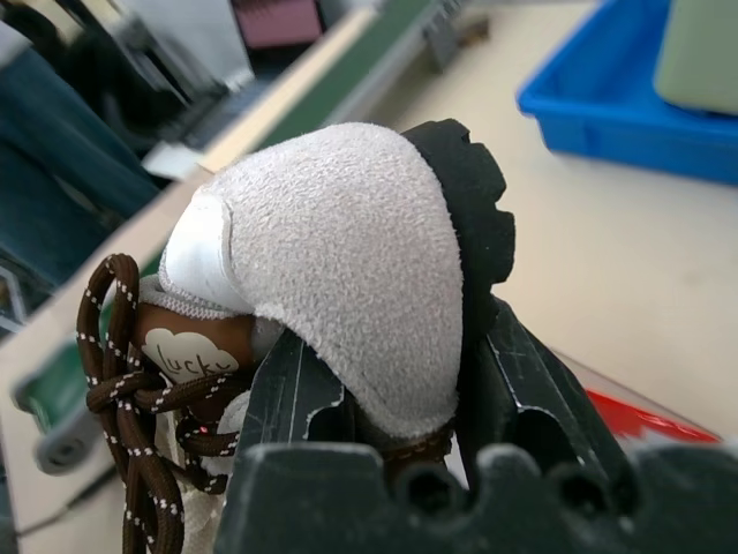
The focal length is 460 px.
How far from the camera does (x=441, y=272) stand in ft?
0.21

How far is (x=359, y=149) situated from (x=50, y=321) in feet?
2.16

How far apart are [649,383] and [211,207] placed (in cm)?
26.8

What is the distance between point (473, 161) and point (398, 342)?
0.03 m

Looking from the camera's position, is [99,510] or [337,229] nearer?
[337,229]

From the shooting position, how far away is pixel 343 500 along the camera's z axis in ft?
0.18

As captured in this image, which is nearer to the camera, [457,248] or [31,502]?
[457,248]

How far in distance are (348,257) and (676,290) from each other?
29.0 centimetres

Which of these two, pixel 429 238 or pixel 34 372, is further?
pixel 34 372

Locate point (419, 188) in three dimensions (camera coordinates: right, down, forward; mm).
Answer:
(8, -12, 65)

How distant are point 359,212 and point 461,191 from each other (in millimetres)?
17

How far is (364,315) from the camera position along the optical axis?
6.1 centimetres

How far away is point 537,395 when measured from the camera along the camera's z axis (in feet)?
0.20

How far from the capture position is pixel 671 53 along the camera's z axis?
0.27 metres

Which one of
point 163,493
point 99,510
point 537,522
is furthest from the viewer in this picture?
point 99,510

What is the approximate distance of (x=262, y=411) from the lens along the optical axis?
0.06 meters

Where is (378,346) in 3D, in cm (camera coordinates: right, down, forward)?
(0.2, 1.0, 6.2)

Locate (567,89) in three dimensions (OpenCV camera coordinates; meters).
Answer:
(0.171, -0.156, 0.382)

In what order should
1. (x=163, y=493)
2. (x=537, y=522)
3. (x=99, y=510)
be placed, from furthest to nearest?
(x=99, y=510) > (x=163, y=493) > (x=537, y=522)

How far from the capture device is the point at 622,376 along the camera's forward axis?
0.859 feet

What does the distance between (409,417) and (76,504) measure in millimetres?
437

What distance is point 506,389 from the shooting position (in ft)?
0.20

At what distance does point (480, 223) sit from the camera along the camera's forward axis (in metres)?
0.07
